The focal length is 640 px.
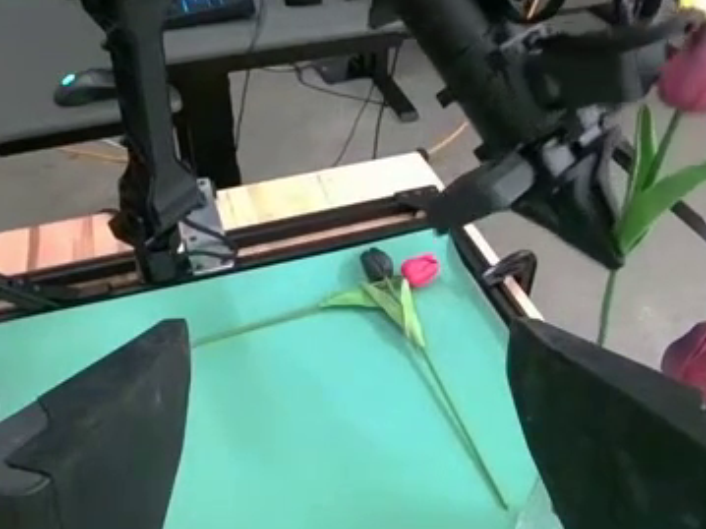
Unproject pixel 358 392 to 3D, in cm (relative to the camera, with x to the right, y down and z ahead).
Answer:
(0.5, 13.3, 67.4)

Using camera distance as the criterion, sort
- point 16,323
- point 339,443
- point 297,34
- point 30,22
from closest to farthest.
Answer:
point 339,443 → point 16,323 → point 297,34 → point 30,22

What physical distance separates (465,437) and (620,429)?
23.15 inches

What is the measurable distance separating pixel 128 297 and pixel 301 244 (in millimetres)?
224

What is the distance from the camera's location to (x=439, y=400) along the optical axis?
67.3 cm

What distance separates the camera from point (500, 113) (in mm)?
356

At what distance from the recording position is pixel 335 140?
2538 mm

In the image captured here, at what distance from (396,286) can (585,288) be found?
1386mm

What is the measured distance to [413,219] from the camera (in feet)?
2.825

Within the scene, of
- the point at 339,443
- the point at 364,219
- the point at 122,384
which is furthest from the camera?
the point at 364,219

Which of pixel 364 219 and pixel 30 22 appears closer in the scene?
pixel 364 219

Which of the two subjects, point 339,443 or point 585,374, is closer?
point 585,374

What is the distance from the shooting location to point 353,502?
59.2cm

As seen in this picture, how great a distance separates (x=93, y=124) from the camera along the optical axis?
951 millimetres

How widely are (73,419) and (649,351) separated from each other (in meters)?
1.981

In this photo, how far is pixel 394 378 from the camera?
68.8cm

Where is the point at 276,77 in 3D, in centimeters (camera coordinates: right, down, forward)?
(-35.7, -86.6, 290.7)

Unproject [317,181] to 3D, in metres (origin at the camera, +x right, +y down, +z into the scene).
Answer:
(-0.053, -0.122, 0.933)

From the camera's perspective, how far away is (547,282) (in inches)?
79.09

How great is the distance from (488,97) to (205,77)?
28.25 inches

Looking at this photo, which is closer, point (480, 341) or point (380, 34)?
point (480, 341)

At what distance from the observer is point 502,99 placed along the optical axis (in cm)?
35.4

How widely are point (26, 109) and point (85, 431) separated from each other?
1.056 meters
